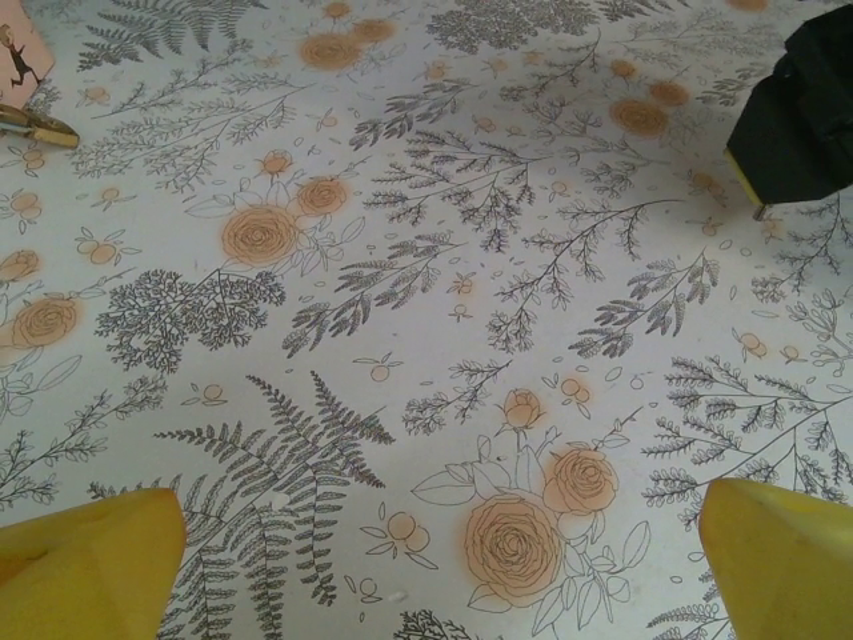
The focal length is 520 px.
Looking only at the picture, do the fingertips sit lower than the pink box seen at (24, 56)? yes
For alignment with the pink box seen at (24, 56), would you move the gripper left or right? left
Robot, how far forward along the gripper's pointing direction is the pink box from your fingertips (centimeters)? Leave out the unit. 28.1
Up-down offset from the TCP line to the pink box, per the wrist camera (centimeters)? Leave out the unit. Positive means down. -8.0
